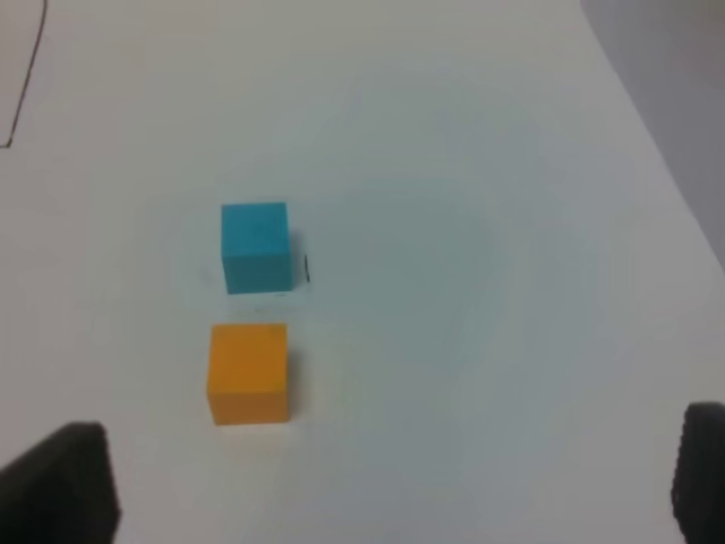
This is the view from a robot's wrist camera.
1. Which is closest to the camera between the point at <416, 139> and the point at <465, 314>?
I'd say the point at <465, 314>.
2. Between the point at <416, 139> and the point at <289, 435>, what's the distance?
I'd say 10.3 in.
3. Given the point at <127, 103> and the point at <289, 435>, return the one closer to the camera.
The closer one is the point at <289, 435>.
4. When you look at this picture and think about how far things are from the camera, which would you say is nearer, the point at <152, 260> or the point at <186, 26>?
It's the point at <152, 260>.
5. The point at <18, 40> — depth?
About 22.9 in.
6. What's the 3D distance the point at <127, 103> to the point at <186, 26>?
About 4.4 in, straight-line.
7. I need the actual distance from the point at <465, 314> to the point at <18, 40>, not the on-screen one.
Estimated: 17.4 in.
